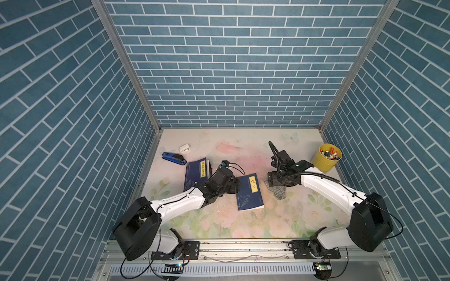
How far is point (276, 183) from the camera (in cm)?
77.1
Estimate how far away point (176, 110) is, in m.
1.16
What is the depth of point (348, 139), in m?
1.00
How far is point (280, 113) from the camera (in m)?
1.17
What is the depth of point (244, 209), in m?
0.85
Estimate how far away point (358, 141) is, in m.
0.92
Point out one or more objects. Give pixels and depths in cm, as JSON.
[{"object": "yellow pen cup", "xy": [320, 162], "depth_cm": 91.6}, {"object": "pens in cup", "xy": [330, 155], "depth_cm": 95.9}, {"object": "blue black stapler", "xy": [178, 158], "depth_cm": 102.0}]
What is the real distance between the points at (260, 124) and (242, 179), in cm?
47.7
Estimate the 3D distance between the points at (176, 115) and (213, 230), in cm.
77.1
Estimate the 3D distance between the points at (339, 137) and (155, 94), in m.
1.18
